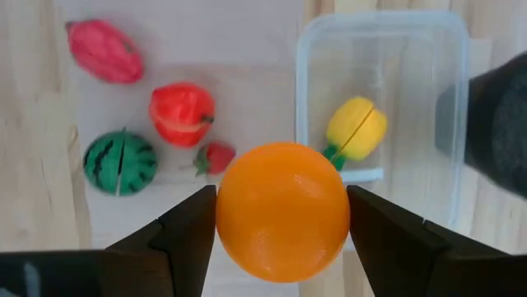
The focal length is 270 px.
Question: Estimate the distance from the fingertips to the orange toy fruit.
Answer: 0.022m

